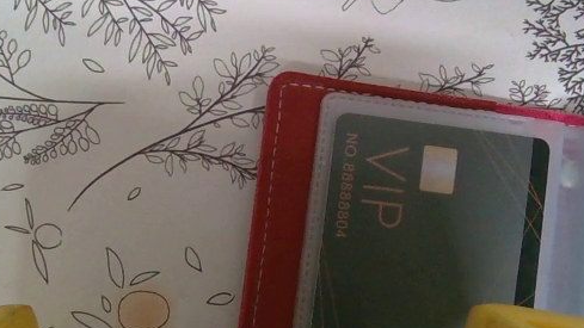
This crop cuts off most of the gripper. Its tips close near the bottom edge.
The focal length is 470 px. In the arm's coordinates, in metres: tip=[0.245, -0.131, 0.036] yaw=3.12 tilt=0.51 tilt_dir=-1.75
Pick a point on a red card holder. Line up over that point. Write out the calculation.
Red card holder: at (276, 259)
Spot straight below the gripper: (262, 297)
Error right in the image ≈ 0.004 m
Error up in the image ≈ 0.009 m
Image right, in the arm's axes = (cos(yaw), sin(yaw)) = (cos(3.12), sin(3.12)) = (-1.000, 0.022)
Image up, in the arm's axes = (-sin(yaw), cos(yaw)) = (-0.022, -1.000)
Move = error right * image right + error up * image up = 0.004 * (-1.000, 0.022) + 0.009 * (-0.022, -1.000) = (-0.004, -0.009) m
Goal = tip + move = (0.245, -0.131) + (-0.004, -0.009) = (0.241, -0.140) m
Length of the move = sqrt((-0.004)^2 + (-0.009)^2) = 0.010 m
Lined up already (within 0.02 m)? 0.010 < 0.02, so yes
